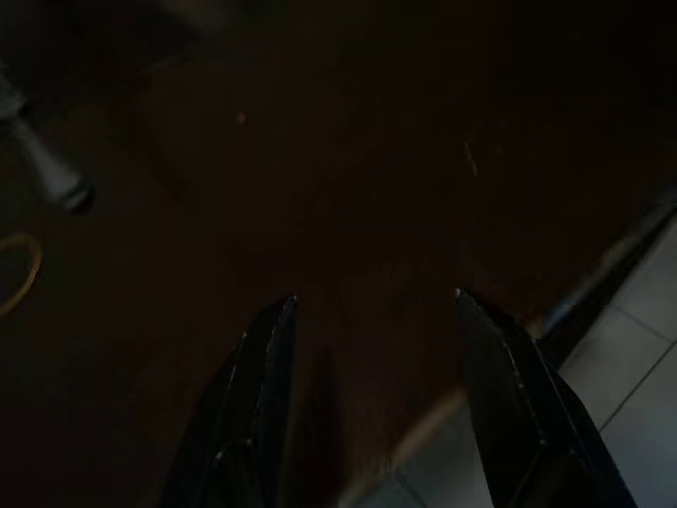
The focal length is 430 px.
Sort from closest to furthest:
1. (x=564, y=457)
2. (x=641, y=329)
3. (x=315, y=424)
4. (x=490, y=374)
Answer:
1. (x=564, y=457)
2. (x=490, y=374)
3. (x=315, y=424)
4. (x=641, y=329)

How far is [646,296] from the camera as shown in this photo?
2.848ft

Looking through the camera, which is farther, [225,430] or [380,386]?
[380,386]

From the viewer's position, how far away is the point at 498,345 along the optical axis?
83 mm

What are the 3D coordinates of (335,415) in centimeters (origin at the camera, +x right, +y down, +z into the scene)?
(-0.2, 4.2, 11.1)

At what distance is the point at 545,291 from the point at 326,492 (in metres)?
0.085

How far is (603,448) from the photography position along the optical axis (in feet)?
0.216

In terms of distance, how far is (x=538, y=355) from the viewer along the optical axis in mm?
79

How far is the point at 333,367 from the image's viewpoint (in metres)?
0.118

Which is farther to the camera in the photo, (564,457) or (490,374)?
(490,374)

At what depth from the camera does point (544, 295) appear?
125 mm

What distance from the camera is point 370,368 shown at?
0.118m

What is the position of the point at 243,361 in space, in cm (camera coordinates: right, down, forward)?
(-1.8, 2.0, 7.9)

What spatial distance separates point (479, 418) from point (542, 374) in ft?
0.078

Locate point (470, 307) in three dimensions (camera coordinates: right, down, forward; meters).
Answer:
(0.032, 0.014, 0.108)

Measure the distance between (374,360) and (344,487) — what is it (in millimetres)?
36

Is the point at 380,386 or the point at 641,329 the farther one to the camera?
the point at 641,329

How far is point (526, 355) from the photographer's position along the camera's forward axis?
0.078 meters

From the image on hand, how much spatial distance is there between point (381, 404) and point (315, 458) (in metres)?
0.028

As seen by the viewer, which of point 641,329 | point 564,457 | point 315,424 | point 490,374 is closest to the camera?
point 564,457

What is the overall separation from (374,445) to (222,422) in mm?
71

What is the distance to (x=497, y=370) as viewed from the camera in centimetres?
8.1
